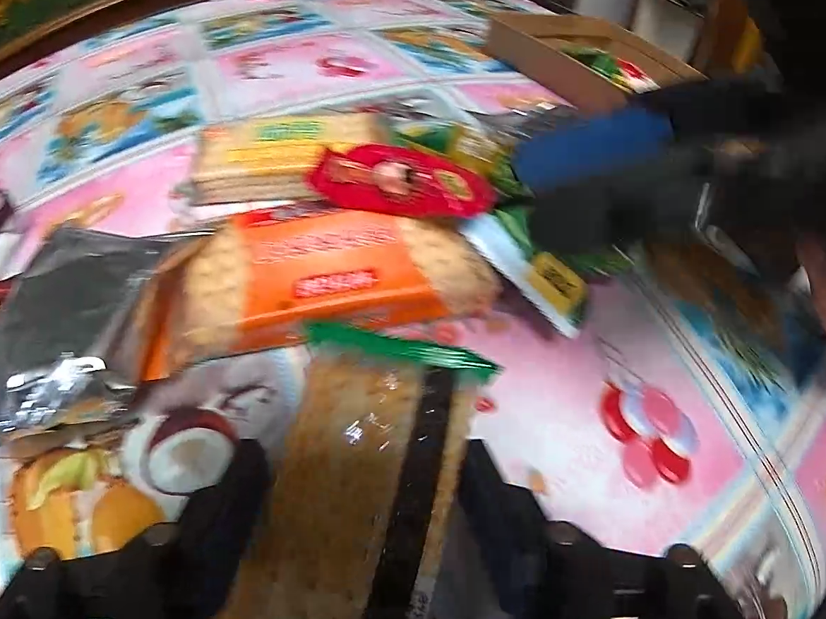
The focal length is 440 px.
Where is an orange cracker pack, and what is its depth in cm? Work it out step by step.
Position in the image: (279, 269)
Endpoints: (172, 301), (464, 240)
Size in the image = √((464 − 172)² + (301 − 240)²) = 298 px
Physical size ≈ 10.4 cm
Distance = focal length × physical size ÷ size in the image = 440 × 10.4 ÷ 298 = 15.4 cm
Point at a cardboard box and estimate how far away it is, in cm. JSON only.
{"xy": [522, 39], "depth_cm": 26.0}
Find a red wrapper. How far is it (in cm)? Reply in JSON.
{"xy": [373, 176], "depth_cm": 14.4}
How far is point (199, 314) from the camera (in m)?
0.133
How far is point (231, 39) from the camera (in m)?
0.333
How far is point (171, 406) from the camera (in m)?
0.136
